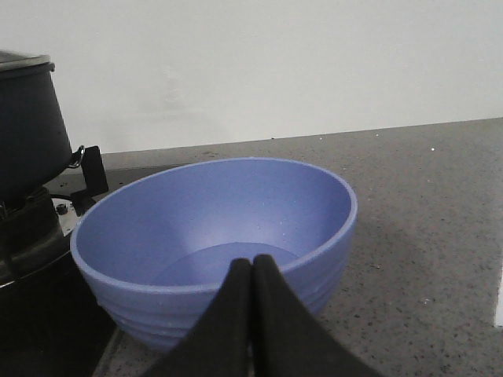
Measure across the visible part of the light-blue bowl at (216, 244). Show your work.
Real size ~ 12.4 cm
Edges: (85, 279), (356, 214)
Size in the image = sqrt((356 - 85)**2 + (279 - 214)**2) = 279 px
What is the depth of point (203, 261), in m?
0.27
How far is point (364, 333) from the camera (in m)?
0.21
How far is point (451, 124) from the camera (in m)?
0.56
